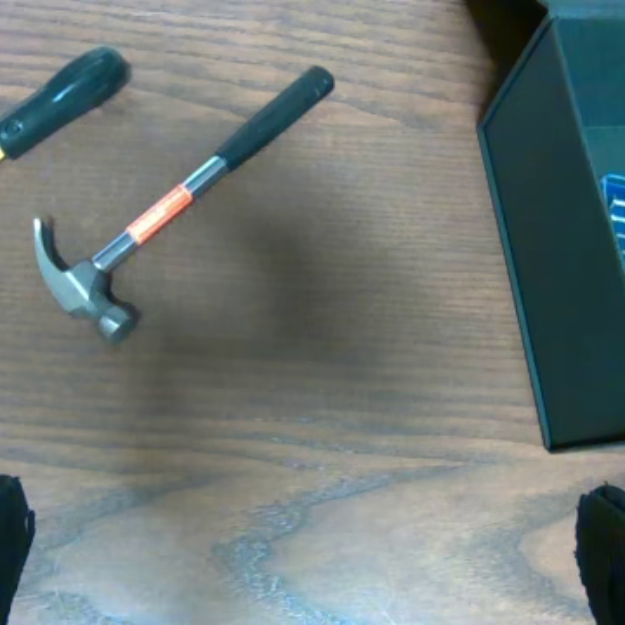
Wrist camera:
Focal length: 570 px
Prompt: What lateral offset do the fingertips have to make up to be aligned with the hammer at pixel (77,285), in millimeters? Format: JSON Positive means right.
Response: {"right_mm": -100}

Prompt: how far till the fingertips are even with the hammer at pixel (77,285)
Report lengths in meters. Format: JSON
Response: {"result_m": 0.156}

